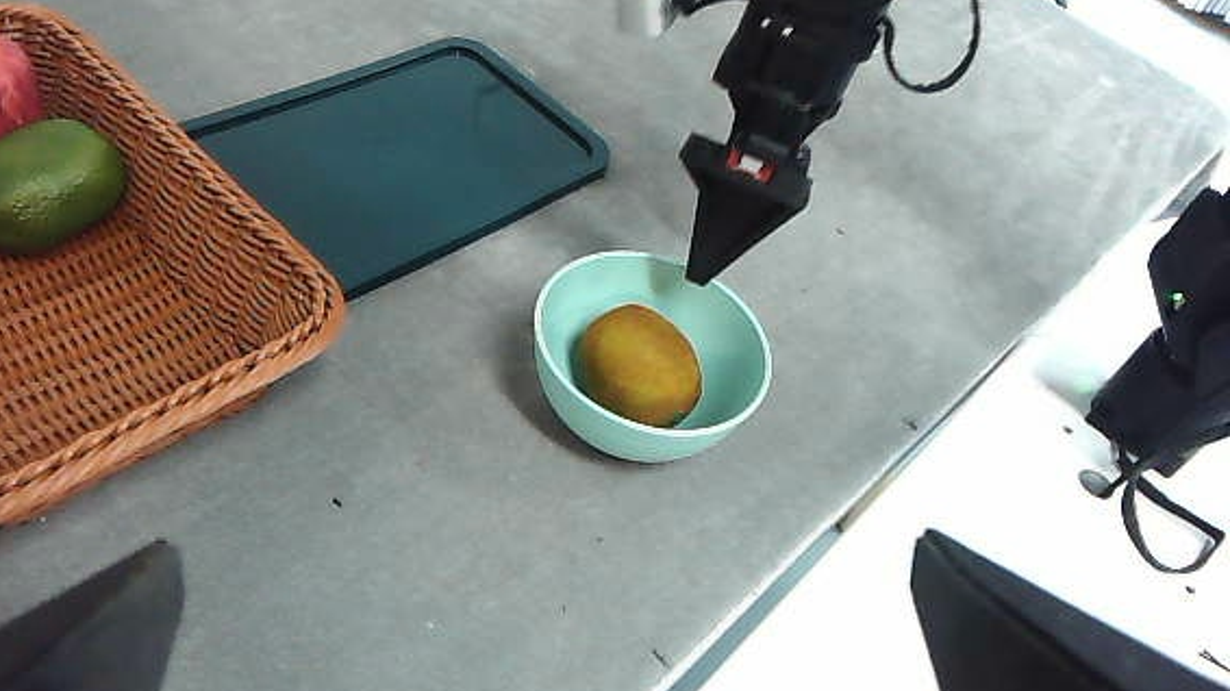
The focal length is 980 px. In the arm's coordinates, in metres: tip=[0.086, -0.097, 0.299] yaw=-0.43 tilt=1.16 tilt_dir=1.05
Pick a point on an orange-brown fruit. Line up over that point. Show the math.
Orange-brown fruit: at (642, 363)
Where the gripper would land: below the image
Gap right in the image ≈ 0.088 m
Gap up in the image ≈ 0.263 m
Image right, in the arm's axes = (cos(yaw), sin(yaw)) = (cos(-0.43), sin(-0.43)) = (0.909, -0.417)
Image up, in the arm's axes = (-sin(yaw), cos(yaw)) = (0.417, 0.909)
Move = gap right · image right + gap up · image up = 0.088 · (0.909, -0.417) + 0.263 · (0.417, 0.909) = (0.190, 0.202) m
New position = tip + move = (0.086, -0.097) + (0.190, 0.202) = (0.276, 0.105) m
Distance to move = √(0.190² + 0.202²) = 0.277 m
Lined up to begin with (within 0.02 m)? 0.277 ≥ 0.02, so no
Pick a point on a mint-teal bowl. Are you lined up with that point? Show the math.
Mint-teal bowl: at (568, 372)
Where the gripper would land: below the image
Gap right in the image ≈ 0.058 m
Gap up in the image ≈ 0.281 m
Image right, in the arm's axes = (cos(yaw), sin(yaw)) = (cos(-0.43), sin(-0.43)) = (0.909, -0.417)
Image up, in the arm's axes = (-sin(yaw), cos(yaw)) = (0.417, 0.909)
Move = gap right · image right + gap up · image up = 0.058 · (0.909, -0.417) + 0.281 · (0.417, 0.909) = (0.170, 0.231) m
New position = tip + move = (0.086, -0.097) + (0.170, 0.231) = (0.256, 0.134) m
Distance to move = √(0.170² + 0.231²) = 0.287 m
Lined up (within 0.02 m)? 0.287 ≥ 0.02, so no
